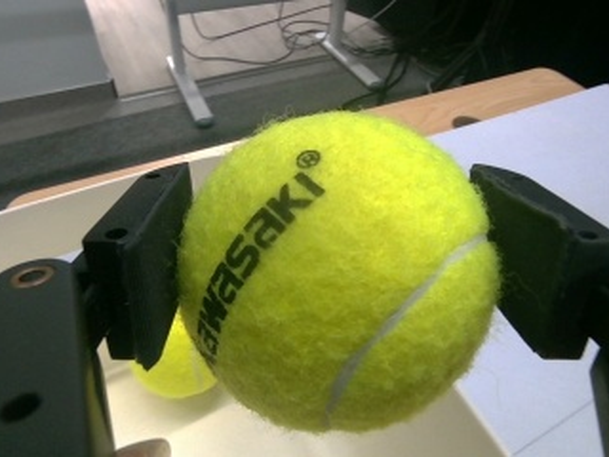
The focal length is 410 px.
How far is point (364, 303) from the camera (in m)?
0.071
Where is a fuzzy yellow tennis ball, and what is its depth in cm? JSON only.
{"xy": [337, 265], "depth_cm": 7.1}
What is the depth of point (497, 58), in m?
1.525
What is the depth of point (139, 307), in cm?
8.1
